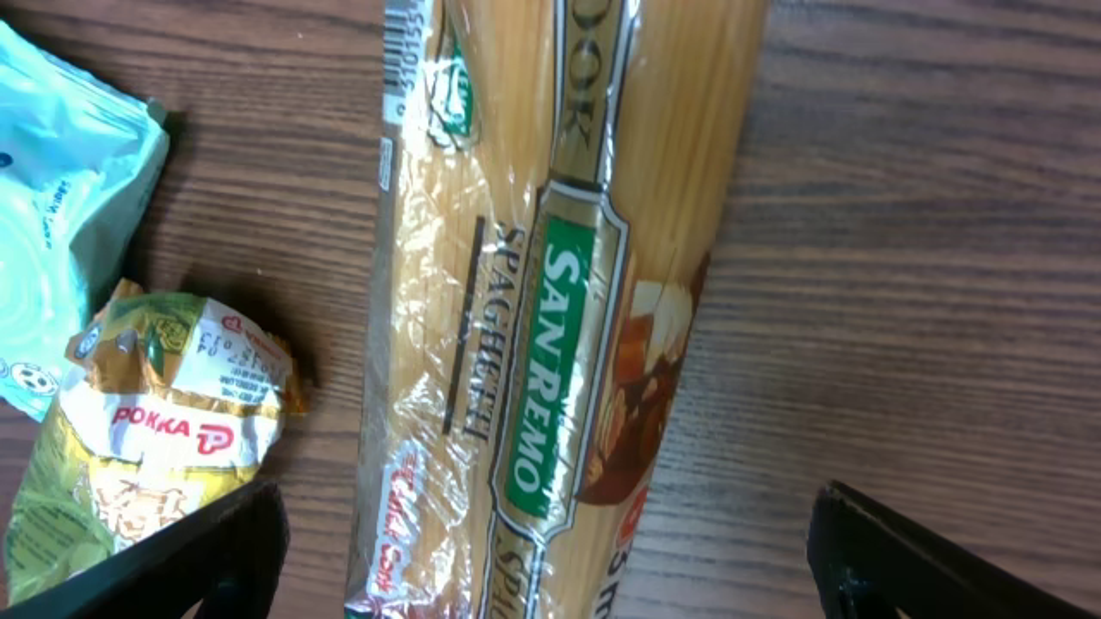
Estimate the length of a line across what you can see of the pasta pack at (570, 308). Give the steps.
Physical size: about 7.5 cm
Edges: (372, 295), (691, 317)
Size in the image = sqrt((691 - 372)^2 + (317 - 295)^2) = 320 px
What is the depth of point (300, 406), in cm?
17.6
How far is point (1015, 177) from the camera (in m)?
0.125
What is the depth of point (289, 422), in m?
0.195
